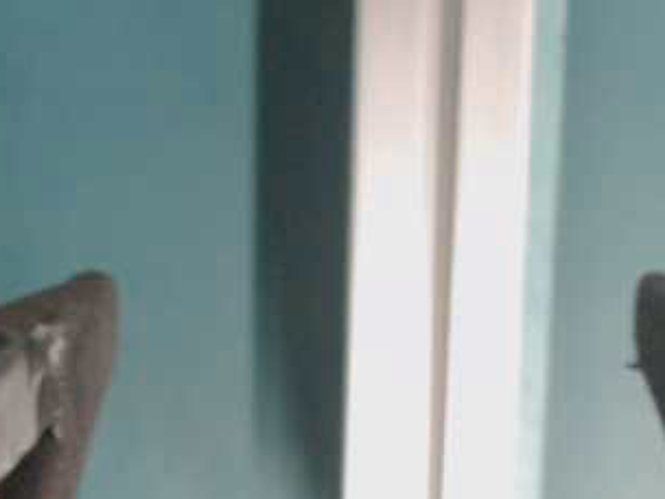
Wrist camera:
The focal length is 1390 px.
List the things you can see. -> I can see two gripper fingertips, a white upright strip, a dark vertical band and blue-green surfaces.
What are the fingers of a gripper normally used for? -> Grasping and holding objects.
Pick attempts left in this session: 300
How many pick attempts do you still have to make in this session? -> I have 300 pick attempts left in this session.
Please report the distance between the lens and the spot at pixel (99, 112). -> Close to 28.3 centimeters.
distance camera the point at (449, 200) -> Close to 25.5 centimeters.
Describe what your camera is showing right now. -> A blurry close view shows a white vertical strip with a groove against a blue-green background, with dark gripper fingers at the left and right edges.
